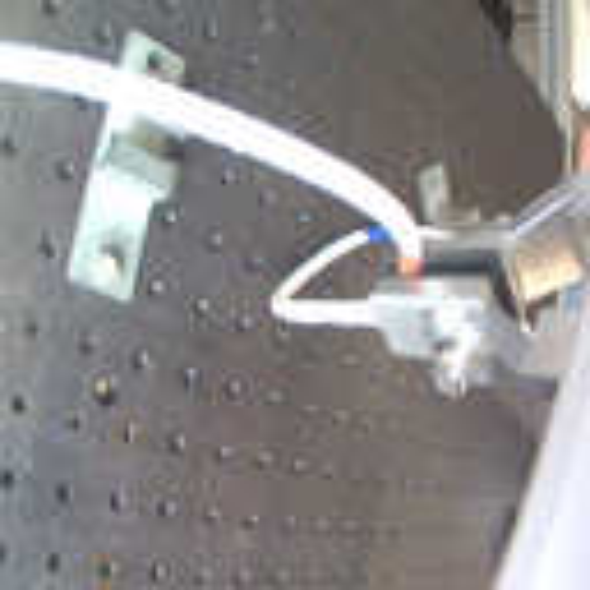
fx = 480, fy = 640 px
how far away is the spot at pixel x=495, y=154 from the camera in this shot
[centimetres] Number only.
39.9
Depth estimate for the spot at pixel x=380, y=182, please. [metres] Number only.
0.305
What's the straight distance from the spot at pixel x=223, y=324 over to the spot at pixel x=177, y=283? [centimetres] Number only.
2.9
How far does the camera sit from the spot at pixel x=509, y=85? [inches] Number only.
16.5
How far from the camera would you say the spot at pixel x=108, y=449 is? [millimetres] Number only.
200
